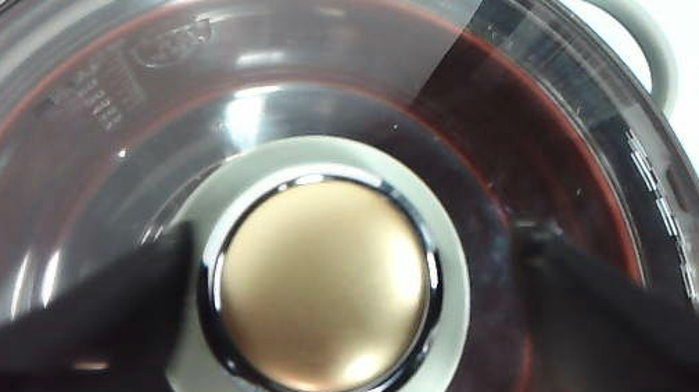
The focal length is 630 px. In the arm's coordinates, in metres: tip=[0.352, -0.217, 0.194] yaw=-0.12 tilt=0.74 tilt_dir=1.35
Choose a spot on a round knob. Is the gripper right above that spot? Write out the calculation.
Round knob: pixel (325, 269)
Going straight down, the gripper lands at: (352, 238)
Offset right in the picture ≈ -0.007 m
Offset up in the picture ≈ -0.008 m
Picture right, in the arm's axes = (cos(yaw), sin(yaw)) = (cos(-0.12), sin(-0.12)) = (0.993, -0.120)
Picture up, in the arm's axes = (-sin(yaw), cos(yaw)) = (0.120, 0.993)
Move = offset right × picture right + offset up × picture up = -0.007 × (0.993, -0.120) + (-0.008) × (0.120, 0.993) = (-0.008, -0.007) m
Target = tip + move = (0.352, -0.217) + (-0.008, -0.007) = (0.344, -0.224) m
Distance to move = √((-0.008)² + (-0.007)²) = 0.011 m
Lined up (within 0.02 m)? 0.011 < 0.02, so yes
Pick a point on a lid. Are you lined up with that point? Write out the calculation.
Lid: pixel (208, 68)
Going straight down, the gripper lands at: (352, 238)
Offset right in the picture ≈ -0.043 m
Offset up in the picture ≈ 0.067 m
Picture right, in the arm's axes = (cos(yaw), sin(yaw)) = (cos(-0.12), sin(-0.12)) = (0.993, -0.120)
Picture up, in the arm's axes = (-sin(yaw), cos(yaw)) = (0.120, 0.993)
Move = offset right × picture right + offset up × picture up = -0.043 × (0.993, -0.120) + 0.067 × (0.120, 0.993) = (-0.035, 0.072) m
Target = tip + move = (0.352, -0.217) + (-0.035, 0.072) = (0.317, -0.145) m
Distance to move = √((-0.035)² + 0.072²) = 0.080 m
Lined up (within 0.02 m)? 0.080 ≥ 0.02, so no
